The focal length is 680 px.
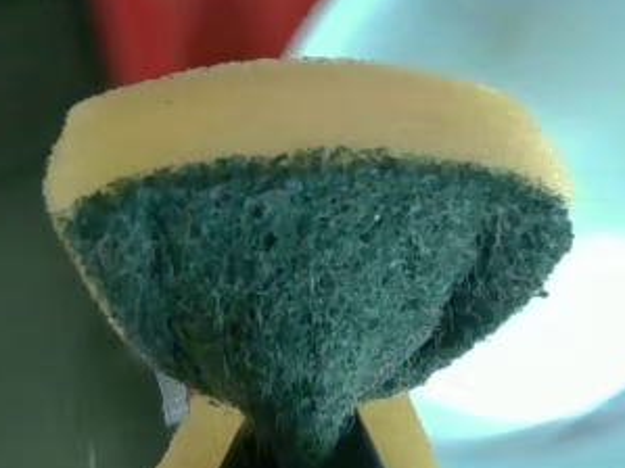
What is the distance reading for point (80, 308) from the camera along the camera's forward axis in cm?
18.3

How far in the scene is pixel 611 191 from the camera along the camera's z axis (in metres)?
0.201

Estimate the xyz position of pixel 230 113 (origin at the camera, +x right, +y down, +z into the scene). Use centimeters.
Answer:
(-0.8, -1.2, 6.8)

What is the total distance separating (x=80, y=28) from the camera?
0.158 meters

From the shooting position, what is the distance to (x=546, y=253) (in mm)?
75

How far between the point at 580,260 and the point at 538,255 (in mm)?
144

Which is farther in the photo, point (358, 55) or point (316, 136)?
point (358, 55)

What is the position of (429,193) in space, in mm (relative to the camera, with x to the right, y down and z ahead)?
(12, -4, 67)

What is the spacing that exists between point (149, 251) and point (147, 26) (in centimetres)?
10.9

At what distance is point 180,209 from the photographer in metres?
0.066

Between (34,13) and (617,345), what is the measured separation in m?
0.196

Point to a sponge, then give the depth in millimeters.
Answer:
(310, 274), 69 millimeters

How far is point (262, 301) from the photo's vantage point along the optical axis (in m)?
0.070

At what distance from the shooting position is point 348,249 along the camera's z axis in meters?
0.068

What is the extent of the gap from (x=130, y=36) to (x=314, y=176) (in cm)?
11.5

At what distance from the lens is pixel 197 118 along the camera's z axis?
6.8 cm

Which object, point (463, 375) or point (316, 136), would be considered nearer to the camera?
point (316, 136)

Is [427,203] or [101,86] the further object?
[101,86]
